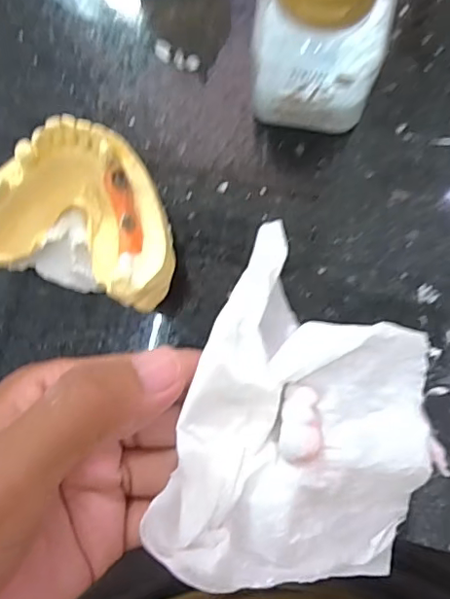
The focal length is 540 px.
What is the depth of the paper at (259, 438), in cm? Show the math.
Endpoints: (285, 235), (141, 543)
Physical size ≈ 11.2 cm
Size in the image = √((285 - 141)² + (543 - 235)²) = 340 px
Depth = focal length · physical size / size in the image = 540 · 11.2 / 340 = 17.8 cm
